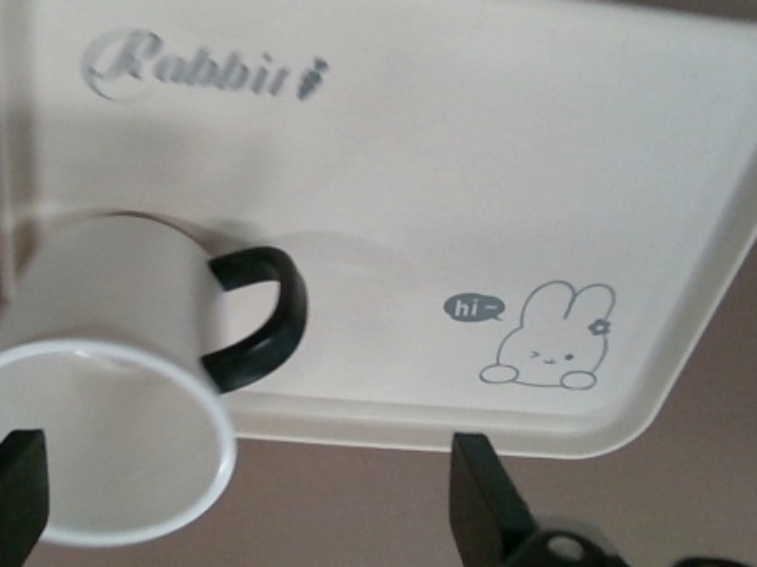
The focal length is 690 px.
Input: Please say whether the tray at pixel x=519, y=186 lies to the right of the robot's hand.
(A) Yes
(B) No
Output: (A)
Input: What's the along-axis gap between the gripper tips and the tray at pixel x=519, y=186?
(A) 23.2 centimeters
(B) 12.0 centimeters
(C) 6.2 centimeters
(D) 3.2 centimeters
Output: (B)
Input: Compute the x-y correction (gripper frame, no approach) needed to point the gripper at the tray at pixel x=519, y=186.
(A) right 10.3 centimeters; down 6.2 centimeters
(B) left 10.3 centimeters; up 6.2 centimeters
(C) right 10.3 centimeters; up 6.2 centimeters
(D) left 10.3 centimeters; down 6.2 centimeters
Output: (C)
